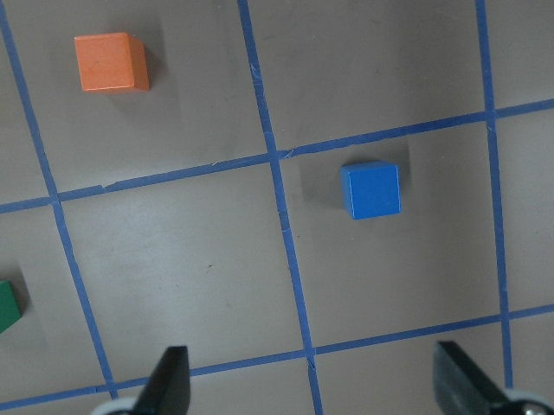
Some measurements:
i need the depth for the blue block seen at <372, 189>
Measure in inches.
Its depth is about 15.3 in.
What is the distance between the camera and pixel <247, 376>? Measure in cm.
Somewhere near 48.5 cm.
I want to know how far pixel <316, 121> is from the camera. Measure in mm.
Roughly 424 mm.
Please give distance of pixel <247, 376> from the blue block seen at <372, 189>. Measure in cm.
Looks like 27.3 cm.
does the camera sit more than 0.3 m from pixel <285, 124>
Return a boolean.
true
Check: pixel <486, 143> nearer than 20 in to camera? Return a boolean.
true
